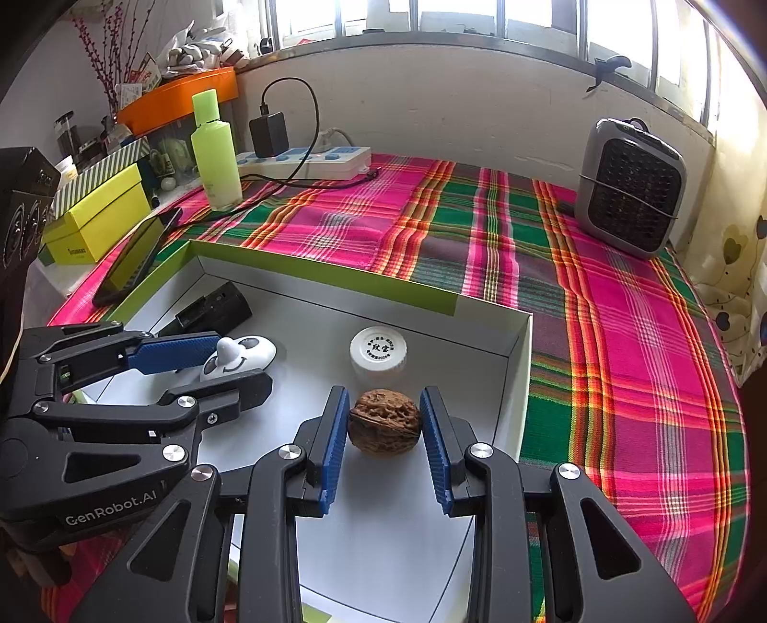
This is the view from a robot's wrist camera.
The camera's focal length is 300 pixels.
Quick one: is the white round lid at (x=379, y=350) under 7 centimetres wide? Yes or no? -> yes
Looking at this photo, what's the depth of the white round lid at (x=379, y=350)? Answer in centimetres. No need to be exact. Spell it out. -> fourteen centimetres
Which object has the greater depth, the brown walnut at (x=384, y=427) or the white panda-faced toy at (x=249, y=352)? -> the white panda-faced toy
What is the direct line distance between the white panda-faced toy at (x=249, y=352) and the white round lid at (x=379, y=350)? Answer in centimetres. No need to be exact. Spell it out. -> six centimetres
